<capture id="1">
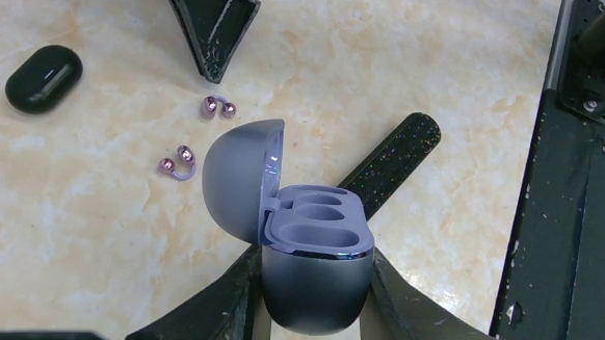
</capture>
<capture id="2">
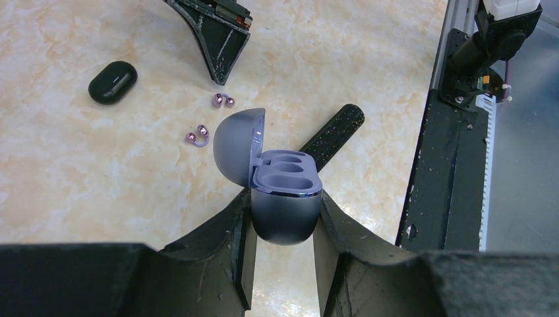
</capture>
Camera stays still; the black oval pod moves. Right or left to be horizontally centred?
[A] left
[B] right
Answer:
B
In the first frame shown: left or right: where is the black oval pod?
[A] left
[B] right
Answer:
A
